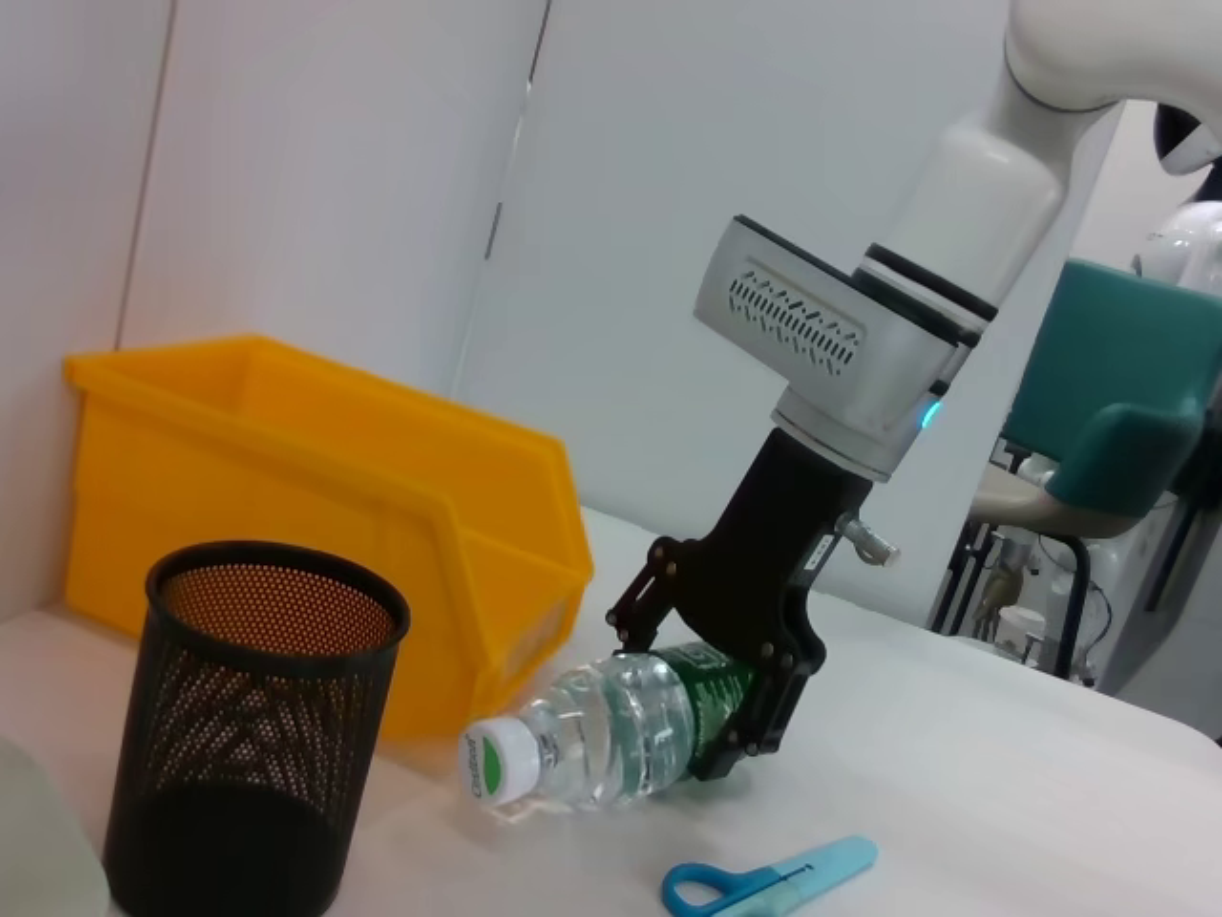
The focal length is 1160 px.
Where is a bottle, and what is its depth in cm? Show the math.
Pixel: (602, 730)
Endpoints: (585, 666), (635, 798)
Span in pixels = sqrt((635 - 585)**2 + (798 - 666)**2) = 141 px
Actual span ~ 5.7 cm
Distance from the camera = focal length * actual span / span in pixels = 1160 * 5.7 / 141 = 46.9 cm
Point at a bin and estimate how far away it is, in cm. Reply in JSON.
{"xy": [344, 490], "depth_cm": 46.8}
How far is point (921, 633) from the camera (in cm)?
82.4
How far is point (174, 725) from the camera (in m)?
0.349
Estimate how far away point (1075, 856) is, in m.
0.571
